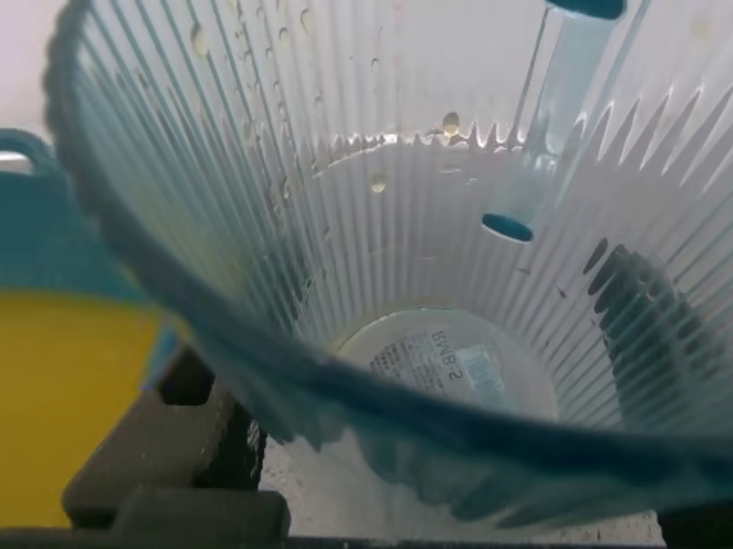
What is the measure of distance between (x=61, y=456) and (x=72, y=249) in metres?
0.093

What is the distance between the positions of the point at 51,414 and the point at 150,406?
192 mm

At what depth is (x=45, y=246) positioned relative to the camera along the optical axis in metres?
0.243

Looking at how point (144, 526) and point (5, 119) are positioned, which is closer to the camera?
point (144, 526)

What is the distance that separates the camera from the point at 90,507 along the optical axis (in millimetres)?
64

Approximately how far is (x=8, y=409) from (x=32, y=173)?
4.21 inches

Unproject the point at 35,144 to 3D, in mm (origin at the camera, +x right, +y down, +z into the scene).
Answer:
(-141, -56, 222)

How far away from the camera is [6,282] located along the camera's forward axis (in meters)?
0.259

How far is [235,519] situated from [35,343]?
23.6 cm

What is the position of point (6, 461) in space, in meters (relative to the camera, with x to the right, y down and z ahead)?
(-0.152, 0.079, 0.219)

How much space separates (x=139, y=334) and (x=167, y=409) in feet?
0.617

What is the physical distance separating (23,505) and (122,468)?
0.612 feet

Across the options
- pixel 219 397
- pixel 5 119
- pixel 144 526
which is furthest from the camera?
pixel 5 119

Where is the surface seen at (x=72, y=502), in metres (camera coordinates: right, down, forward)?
(-0.037, 0.029, 0.065)

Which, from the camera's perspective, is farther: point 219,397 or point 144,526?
point 219,397

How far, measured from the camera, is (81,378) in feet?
0.789

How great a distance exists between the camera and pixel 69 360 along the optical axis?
24.6 cm

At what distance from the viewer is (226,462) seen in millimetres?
78

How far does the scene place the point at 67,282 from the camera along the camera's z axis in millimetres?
257

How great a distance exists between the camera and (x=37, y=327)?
25.4 centimetres

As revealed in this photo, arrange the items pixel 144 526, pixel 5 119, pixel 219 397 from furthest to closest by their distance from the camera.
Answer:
1. pixel 5 119
2. pixel 219 397
3. pixel 144 526

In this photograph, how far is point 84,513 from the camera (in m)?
0.064
